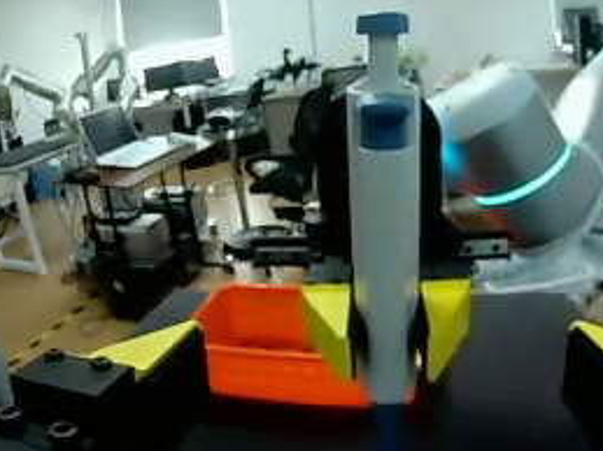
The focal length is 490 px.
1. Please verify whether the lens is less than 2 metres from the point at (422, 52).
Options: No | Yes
No
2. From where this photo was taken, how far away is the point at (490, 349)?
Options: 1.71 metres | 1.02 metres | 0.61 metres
0.61 metres
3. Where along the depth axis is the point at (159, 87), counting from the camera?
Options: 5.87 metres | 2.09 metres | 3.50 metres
5.87 metres
